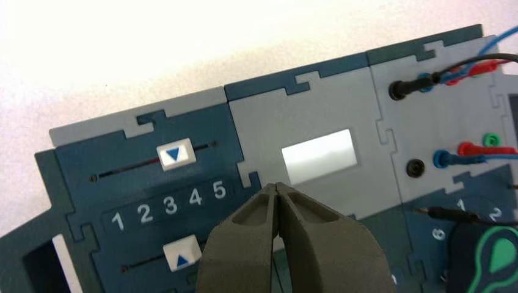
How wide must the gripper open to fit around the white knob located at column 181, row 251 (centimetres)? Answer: 1.9 centimetres.
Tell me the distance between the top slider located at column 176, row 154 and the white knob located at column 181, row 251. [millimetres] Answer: 54 millimetres.
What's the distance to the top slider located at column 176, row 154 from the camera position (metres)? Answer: 0.143 metres.
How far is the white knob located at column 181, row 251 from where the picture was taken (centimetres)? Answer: 14.5 centimetres.
